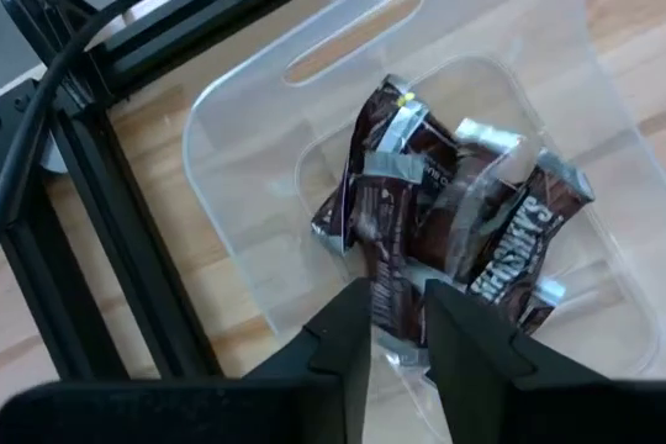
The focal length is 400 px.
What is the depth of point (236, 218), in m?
0.21
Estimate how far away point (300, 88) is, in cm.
20.6
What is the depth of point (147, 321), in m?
0.20
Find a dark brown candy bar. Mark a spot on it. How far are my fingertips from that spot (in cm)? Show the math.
Where the fingertips would meet: at (399, 295), depth ≈ 11.0 cm
Dark brown candy bar: at (558, 186), depth ≈ 17.4 cm
Ahead = object depth - fingertip depth = 17.4 - 11.0 = 6.4 cm
Right of the fingertips ≈ 7.6 cm
Down from the fingertips ≈ -3.6 cm
Total distance = √(ahead² + right² + down²) = √(6.4² + 7.6² + (-3.6)²) = 10.6 cm
